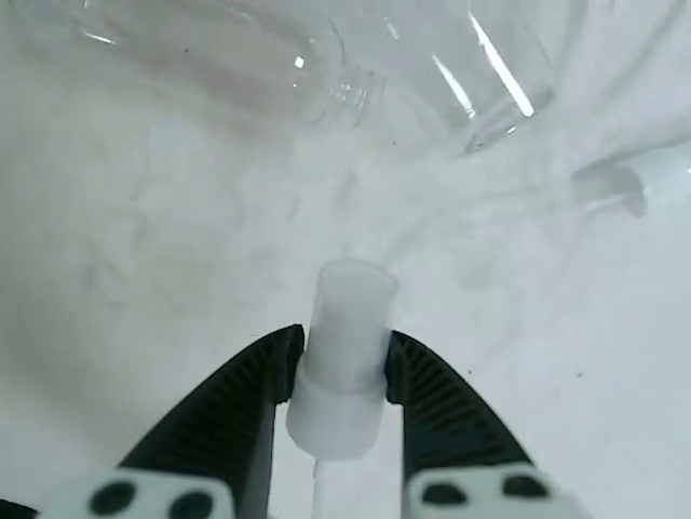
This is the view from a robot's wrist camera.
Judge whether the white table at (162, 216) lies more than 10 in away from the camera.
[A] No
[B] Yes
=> [A]
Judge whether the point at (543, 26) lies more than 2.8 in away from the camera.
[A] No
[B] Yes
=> [B]
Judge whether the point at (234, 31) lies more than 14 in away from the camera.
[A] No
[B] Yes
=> [A]
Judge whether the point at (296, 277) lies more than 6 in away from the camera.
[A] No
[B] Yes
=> [B]
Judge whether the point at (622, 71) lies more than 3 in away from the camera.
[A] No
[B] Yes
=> [B]
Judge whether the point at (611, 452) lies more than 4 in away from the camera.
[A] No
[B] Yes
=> [B]
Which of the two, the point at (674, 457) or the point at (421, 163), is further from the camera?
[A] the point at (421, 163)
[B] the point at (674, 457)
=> [B]
